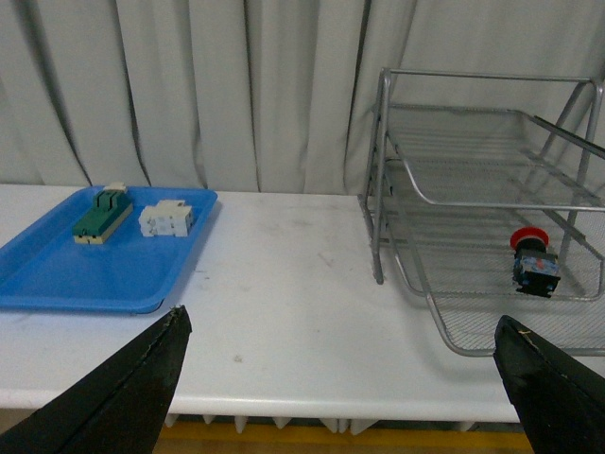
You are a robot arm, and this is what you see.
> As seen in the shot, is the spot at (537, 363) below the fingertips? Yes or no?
Yes.
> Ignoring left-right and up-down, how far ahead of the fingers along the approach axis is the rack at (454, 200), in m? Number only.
0.296
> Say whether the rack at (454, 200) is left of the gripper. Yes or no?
No.
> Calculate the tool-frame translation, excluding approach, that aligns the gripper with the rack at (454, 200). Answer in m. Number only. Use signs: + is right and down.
(0.158, 0.106)
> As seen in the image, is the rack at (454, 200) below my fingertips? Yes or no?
No.
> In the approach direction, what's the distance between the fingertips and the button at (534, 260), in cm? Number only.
24.0
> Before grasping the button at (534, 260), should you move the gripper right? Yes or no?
Yes.
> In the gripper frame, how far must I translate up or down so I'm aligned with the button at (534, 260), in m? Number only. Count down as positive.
0.147
